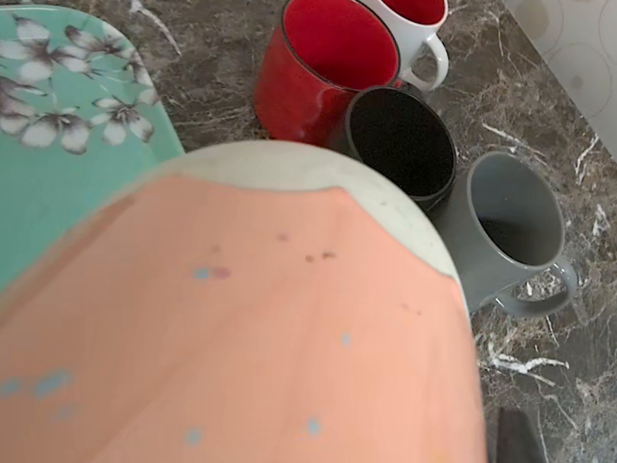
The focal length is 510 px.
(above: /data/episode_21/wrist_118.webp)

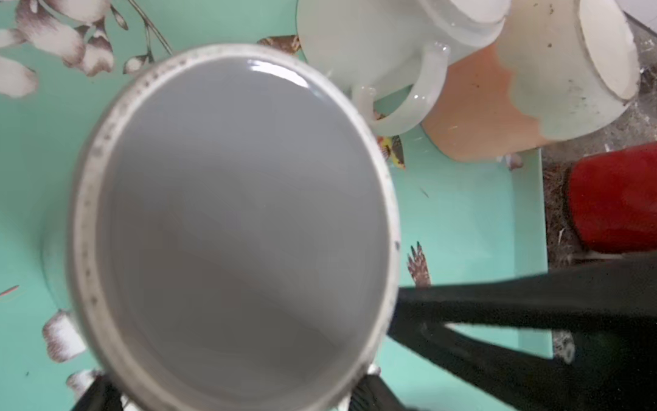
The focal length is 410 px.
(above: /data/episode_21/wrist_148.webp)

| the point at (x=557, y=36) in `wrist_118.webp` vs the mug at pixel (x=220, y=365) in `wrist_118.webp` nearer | The mug at pixel (x=220, y=365) in `wrist_118.webp`. |
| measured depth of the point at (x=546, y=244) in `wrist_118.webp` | 32.0 centimetres. |
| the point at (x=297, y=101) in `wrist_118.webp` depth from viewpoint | 36.2 centimetres. |
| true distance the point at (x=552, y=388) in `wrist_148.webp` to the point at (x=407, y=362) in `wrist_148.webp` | 12.2 centimetres. |
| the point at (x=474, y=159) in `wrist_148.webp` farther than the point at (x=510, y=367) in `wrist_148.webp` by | 16.5 centimetres. |
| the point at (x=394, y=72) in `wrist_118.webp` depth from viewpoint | 36.4 centimetres. |
